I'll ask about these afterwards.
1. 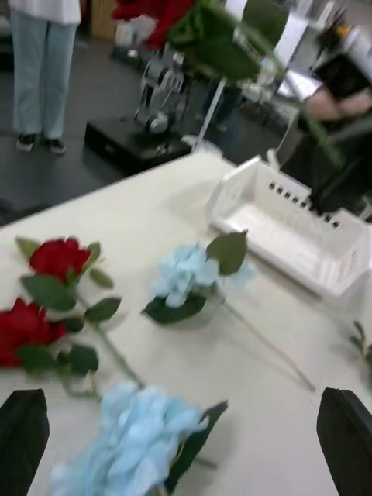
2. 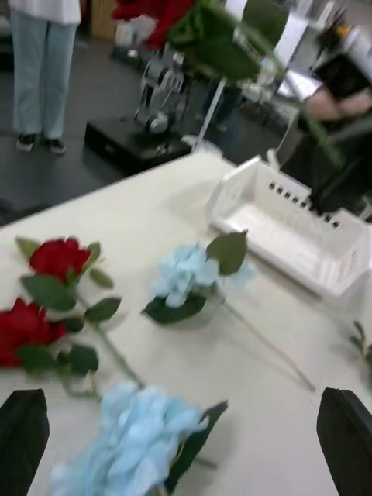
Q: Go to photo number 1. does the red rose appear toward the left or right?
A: Left.
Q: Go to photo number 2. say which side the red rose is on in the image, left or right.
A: Left.
